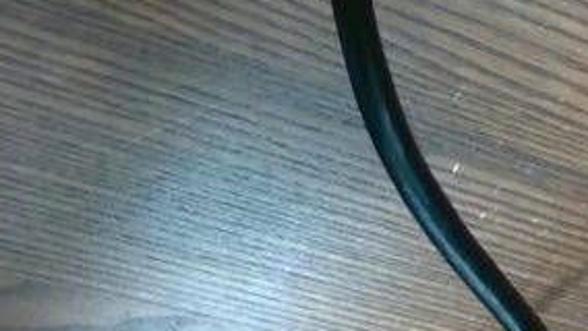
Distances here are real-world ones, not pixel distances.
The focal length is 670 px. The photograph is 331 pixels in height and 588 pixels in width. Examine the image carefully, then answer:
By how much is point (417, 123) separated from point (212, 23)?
61 millimetres

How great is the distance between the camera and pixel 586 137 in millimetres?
187

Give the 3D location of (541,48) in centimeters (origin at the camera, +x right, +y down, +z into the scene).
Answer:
(6.7, -3.2, 17.5)

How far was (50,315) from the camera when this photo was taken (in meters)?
0.228

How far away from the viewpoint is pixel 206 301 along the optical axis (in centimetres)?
22.3

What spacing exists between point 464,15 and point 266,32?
0.170 ft

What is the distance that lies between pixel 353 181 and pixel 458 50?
49 mm

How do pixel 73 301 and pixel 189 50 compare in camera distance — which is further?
pixel 73 301

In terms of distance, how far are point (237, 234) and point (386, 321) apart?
59 mm

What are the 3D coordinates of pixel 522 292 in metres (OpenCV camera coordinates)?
(0.076, 0.043, 0.216)

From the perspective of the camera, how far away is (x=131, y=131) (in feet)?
0.637

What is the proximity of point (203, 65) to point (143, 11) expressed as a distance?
19 mm

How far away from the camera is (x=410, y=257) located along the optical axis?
211 millimetres

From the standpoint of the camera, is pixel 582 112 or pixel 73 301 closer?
pixel 582 112

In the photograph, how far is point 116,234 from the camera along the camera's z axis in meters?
0.211

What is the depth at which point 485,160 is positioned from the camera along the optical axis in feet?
0.630

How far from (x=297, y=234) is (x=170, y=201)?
1.49 inches

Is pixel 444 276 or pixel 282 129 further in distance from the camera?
pixel 444 276

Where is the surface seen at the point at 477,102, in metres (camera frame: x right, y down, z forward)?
(0.051, -0.018, 0.183)

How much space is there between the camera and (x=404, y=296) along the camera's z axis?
0.219m

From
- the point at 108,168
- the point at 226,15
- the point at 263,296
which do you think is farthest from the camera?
the point at 263,296

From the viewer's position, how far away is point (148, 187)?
0.666ft

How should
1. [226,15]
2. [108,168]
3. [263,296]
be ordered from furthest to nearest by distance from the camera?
1. [263,296]
2. [108,168]
3. [226,15]
